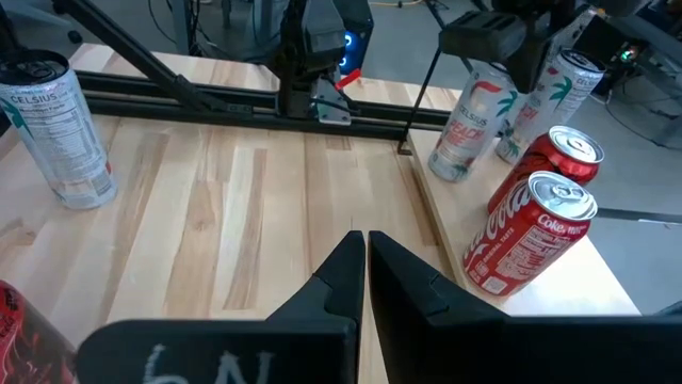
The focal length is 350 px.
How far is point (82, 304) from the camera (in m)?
0.309
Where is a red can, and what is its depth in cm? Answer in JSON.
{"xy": [565, 153], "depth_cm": 32.5}
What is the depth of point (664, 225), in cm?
192.0
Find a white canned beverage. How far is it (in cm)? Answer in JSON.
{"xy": [46, 110], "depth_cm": 28.3}
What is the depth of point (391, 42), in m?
2.920
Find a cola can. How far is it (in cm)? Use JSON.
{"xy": [538, 222], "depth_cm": 27.0}
